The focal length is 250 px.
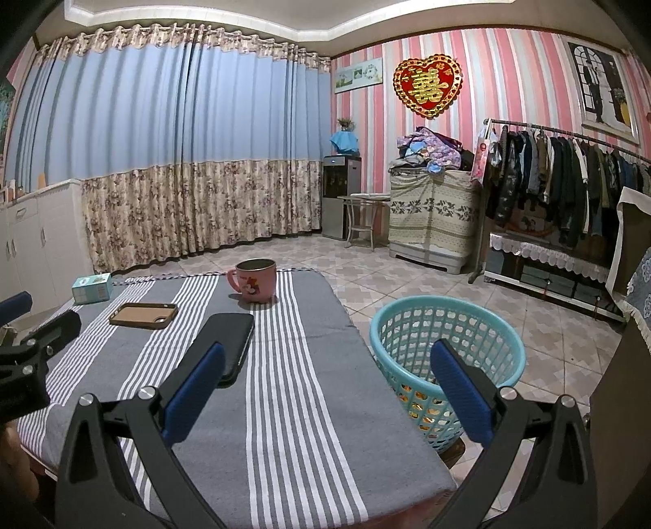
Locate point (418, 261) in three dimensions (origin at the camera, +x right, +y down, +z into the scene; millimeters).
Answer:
(822, -54, 2143)

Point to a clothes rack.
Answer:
(570, 191)

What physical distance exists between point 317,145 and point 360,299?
2.29 metres

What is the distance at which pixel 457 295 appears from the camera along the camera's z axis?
5.115ft

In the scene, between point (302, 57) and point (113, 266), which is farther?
point (302, 57)

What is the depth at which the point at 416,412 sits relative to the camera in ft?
0.90

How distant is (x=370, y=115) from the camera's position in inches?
102.38

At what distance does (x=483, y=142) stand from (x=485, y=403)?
2046mm

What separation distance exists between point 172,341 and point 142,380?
0.10m

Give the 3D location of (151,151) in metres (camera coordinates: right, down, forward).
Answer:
(-1.618, -1.062, 1.715)

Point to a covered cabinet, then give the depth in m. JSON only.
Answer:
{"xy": [433, 220], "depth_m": 1.939}

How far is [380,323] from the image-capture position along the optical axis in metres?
0.37

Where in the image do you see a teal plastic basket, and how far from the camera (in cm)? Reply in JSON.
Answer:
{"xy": [405, 344], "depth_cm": 45.1}

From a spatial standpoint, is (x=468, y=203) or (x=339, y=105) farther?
(x=339, y=105)

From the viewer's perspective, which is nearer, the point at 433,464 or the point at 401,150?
the point at 433,464

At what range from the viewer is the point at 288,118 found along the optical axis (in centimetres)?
258.0

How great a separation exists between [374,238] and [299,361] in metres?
2.56

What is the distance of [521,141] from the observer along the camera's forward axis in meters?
1.25

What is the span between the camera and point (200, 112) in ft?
6.26

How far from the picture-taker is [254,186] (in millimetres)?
2607
